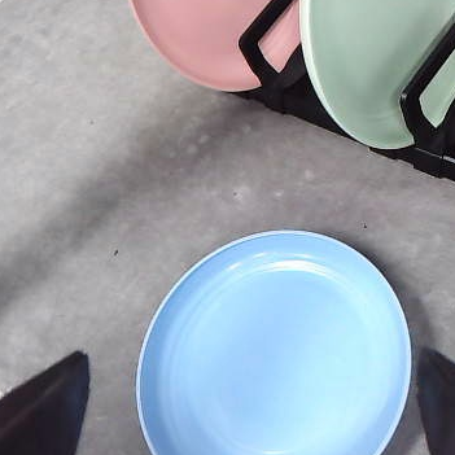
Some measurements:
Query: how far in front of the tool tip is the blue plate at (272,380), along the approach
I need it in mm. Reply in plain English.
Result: 239 millimetres or so.
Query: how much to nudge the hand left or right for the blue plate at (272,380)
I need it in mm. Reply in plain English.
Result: It's 14 millimetres to the right.
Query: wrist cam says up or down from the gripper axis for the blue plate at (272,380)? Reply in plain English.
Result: I'd say down.
